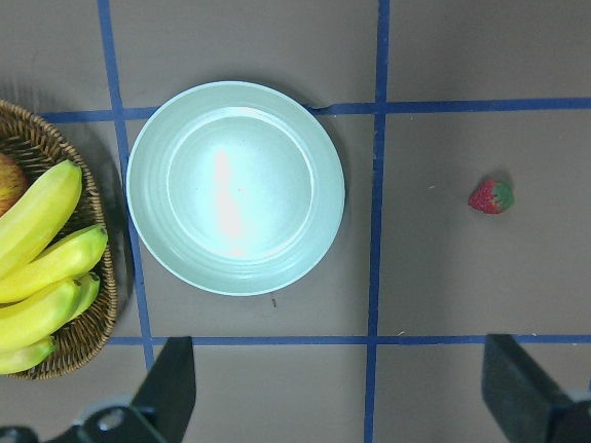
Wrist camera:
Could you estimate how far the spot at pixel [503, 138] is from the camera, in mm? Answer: ~434 millimetres
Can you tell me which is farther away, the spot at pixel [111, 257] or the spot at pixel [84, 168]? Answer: The spot at pixel [111, 257]
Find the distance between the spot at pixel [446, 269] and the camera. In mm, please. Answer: ~474 millimetres
